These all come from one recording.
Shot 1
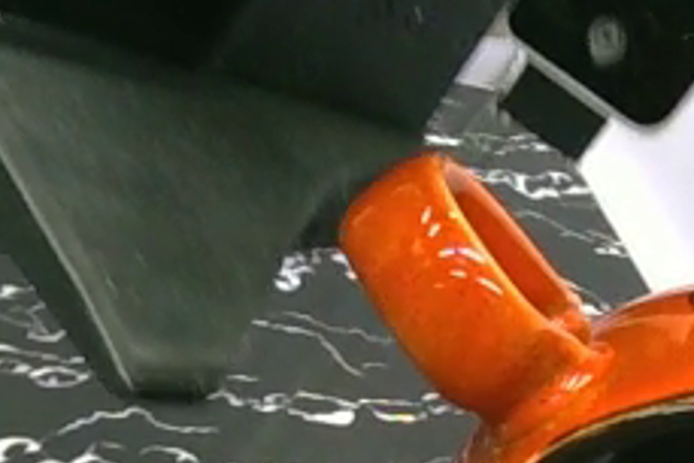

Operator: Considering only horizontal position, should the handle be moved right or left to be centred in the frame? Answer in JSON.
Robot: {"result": "left"}
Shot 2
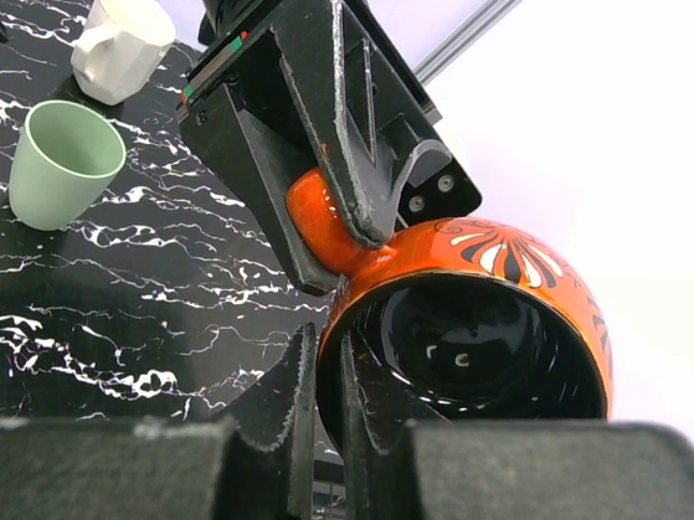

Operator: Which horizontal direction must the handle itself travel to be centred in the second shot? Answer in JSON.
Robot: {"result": "right"}
